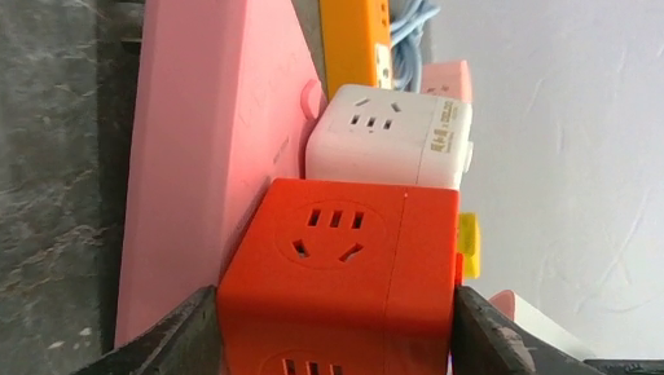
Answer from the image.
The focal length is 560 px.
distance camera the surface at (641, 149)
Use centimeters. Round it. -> 73 centimeters
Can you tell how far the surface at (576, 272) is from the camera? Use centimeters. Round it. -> 78 centimeters
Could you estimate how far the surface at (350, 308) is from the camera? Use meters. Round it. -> 0.13 meters
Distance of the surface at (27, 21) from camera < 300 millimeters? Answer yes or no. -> yes
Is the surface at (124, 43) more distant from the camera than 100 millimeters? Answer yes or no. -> yes
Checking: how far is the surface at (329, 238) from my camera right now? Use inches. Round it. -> 6 inches
